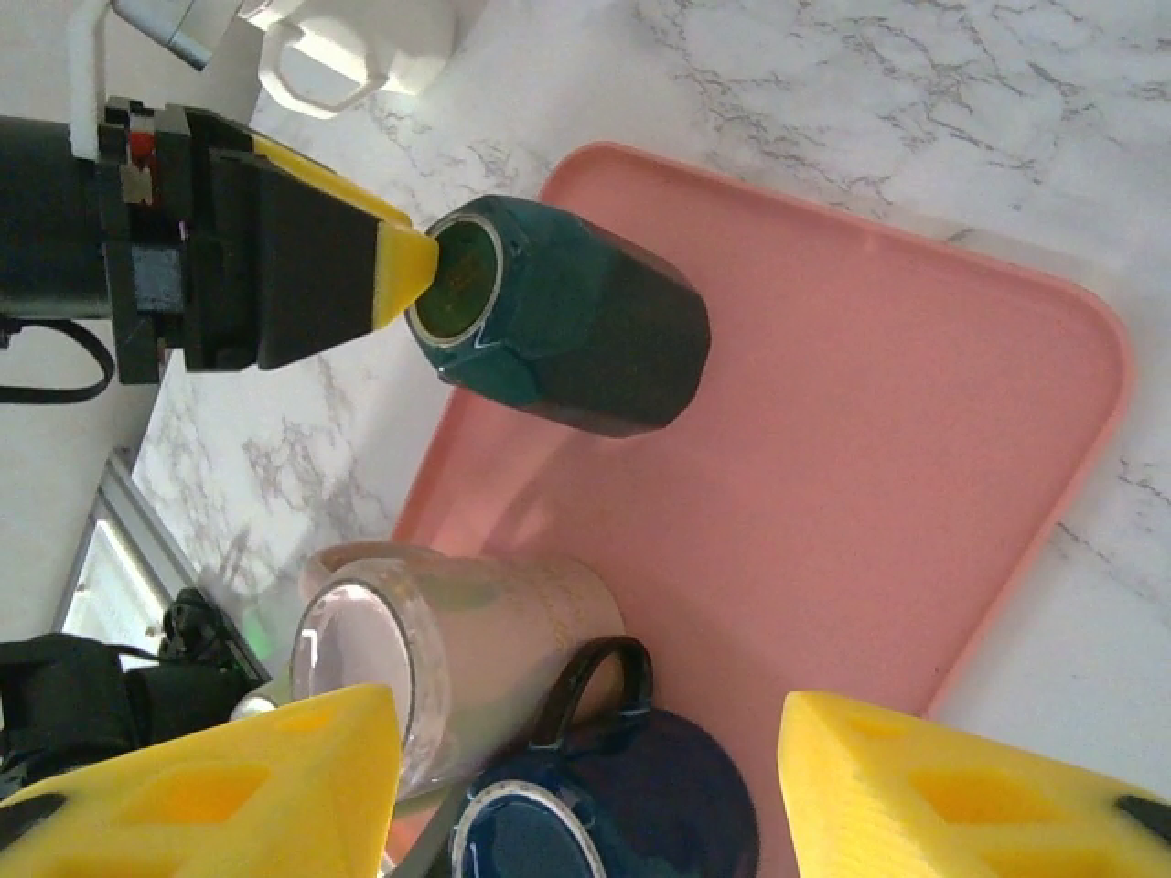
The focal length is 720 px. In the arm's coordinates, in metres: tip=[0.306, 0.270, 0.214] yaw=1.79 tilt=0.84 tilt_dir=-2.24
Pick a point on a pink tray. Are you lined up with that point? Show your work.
Pink tray: at (897, 421)
Spot straight below the gripper: (918, 631)
Error right in the picture ≈ -0.001 m
Error up in the picture ≈ 0.075 m
Picture right, in the arm's axes = (cos(yaw), sin(yaw)) = (cos(1.79), sin(1.79)) = (-0.217, 0.976)
Picture up, in the arm's axes = (-sin(yaw), cos(yaw)) = (-0.976, -0.217)
Move = error right × picture right + error up × picture up = -0.001 × (-0.217, 0.976) + 0.075 × (-0.976, -0.217) = (-0.073, -0.017) m
New position = tip + move = (0.306, 0.270) + (-0.073, -0.017) = (0.233, 0.253) m
Distance to move = √((-0.073)² + (-0.017)²) = 0.075 m
Lined up (within 0.02 m)? 0.075 ≥ 0.02, so no
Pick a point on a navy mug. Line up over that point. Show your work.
Navy mug: at (632, 794)
Spot straight below the gripper: (918, 631)
Error right in the picture ≈ -0.082 m
Error up in the picture ≈ -0.054 m
Picture right, in the arm's axes = (cos(yaw), sin(yaw)) = (cos(1.79), sin(1.79)) = (-0.217, 0.976)
Picture up, in the arm's axes = (-sin(yaw), cos(yaw)) = (-0.976, -0.217)
Move = error right × picture right + error up × picture up = -0.082 × (-0.217, 0.976) + (-0.054) × (-0.976, -0.217) = (0.070, -0.068) m
New position = tip + move = (0.306, 0.270) + (0.070, -0.068) = (0.376, 0.202) m
Distance to move = √(0.070² + (-0.068)²) = 0.098 m
Already lined up (within 0.02 m)? 0.098 ≥ 0.02, so no
